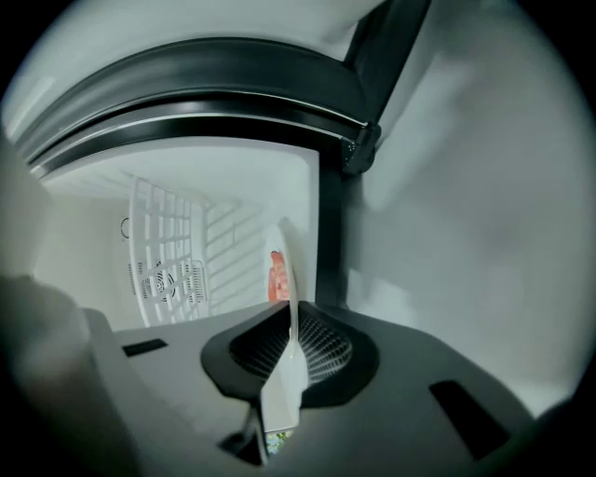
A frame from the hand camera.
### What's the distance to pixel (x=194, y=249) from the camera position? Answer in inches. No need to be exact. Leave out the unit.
10

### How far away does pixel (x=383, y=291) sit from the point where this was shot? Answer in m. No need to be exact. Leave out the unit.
0.10

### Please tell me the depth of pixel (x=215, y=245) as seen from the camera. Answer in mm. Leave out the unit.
273

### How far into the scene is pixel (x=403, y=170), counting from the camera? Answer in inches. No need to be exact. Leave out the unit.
3

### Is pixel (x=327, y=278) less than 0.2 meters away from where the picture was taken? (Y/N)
Y

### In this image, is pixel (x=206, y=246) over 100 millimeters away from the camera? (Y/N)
Y

